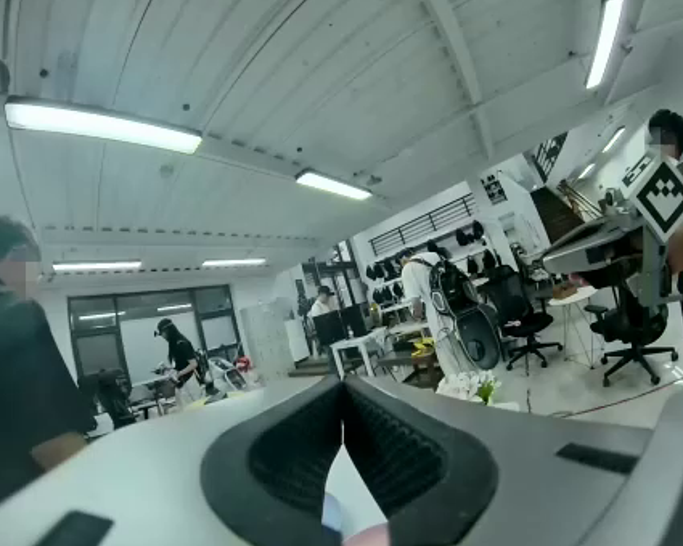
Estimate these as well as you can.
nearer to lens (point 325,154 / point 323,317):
Point 325,154.
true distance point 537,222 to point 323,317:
5.01 m.
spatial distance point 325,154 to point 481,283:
2.58 m.
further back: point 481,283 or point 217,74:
Point 481,283.
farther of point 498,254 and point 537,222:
Point 537,222.
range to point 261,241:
4.37 m.
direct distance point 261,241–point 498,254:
3.95 m.
